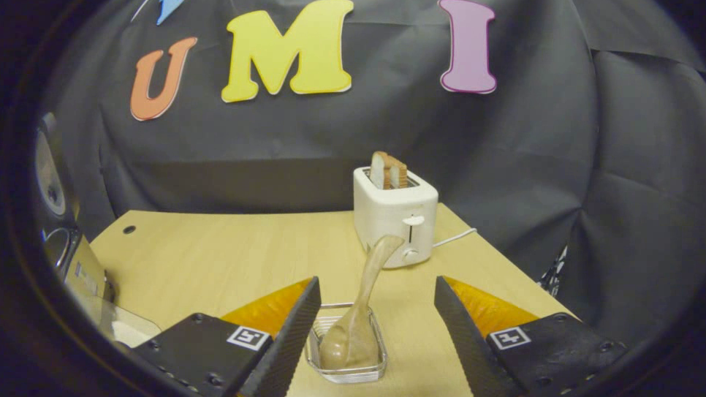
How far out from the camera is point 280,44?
459mm

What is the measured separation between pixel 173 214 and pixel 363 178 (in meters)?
0.62

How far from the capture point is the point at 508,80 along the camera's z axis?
0.43 metres

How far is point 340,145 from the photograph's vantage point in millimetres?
556

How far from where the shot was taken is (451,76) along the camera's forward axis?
0.46 m

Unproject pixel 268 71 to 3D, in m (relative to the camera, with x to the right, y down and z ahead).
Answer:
(-0.214, -0.349, 0.488)

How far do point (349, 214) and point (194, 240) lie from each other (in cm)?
41.3

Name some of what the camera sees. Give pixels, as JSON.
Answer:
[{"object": "holder", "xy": [360, 376]}]

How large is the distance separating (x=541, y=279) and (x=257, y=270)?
0.88m

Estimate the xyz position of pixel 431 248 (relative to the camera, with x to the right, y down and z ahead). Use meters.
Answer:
(0.141, 0.102, 0.410)

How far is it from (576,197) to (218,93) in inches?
41.98

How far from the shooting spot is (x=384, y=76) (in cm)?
47.8

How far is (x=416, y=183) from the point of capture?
42.9 centimetres

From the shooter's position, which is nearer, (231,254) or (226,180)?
(231,254)

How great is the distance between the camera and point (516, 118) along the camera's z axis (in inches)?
18.80

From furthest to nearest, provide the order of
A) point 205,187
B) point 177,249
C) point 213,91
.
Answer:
point 205,187 > point 213,91 > point 177,249

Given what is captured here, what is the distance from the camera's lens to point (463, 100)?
19.02 inches

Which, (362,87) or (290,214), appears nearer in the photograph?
(362,87)
